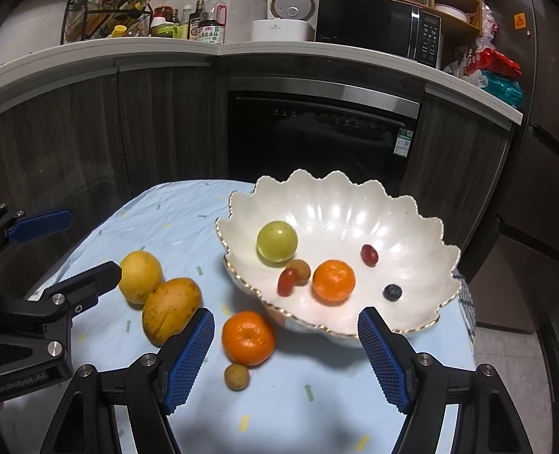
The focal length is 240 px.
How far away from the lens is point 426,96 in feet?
1.664

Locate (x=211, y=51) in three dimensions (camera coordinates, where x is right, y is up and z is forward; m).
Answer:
(-0.207, 0.535, 0.565)

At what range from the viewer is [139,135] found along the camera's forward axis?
1.534 feet

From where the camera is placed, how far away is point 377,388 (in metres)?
0.165

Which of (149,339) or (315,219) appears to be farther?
(315,219)

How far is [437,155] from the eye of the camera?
58.5 cm

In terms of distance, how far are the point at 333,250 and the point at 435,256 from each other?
0.450ft

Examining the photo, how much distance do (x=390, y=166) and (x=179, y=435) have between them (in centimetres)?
76.4

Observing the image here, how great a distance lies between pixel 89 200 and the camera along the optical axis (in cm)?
37.7

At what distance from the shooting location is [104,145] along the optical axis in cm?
37.9

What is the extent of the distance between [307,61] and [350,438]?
0.780m

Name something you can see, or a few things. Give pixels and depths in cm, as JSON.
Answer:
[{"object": "white bowl", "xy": [360, 211], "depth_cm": 35.9}, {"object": "blue cloth", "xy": [173, 227], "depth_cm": 34.1}, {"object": "blueberry", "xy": [393, 292], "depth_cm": 24.1}, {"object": "green fruit", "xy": [276, 241], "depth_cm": 26.5}]

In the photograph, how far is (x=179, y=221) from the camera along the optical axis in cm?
35.6

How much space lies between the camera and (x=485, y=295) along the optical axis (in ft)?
2.036

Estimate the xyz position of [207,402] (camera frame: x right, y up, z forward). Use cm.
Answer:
(-6.1, -14.2, 15.3)

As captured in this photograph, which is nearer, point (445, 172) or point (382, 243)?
point (382, 243)

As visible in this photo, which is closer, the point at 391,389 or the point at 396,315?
the point at 391,389

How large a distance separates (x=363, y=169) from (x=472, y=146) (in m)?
0.369
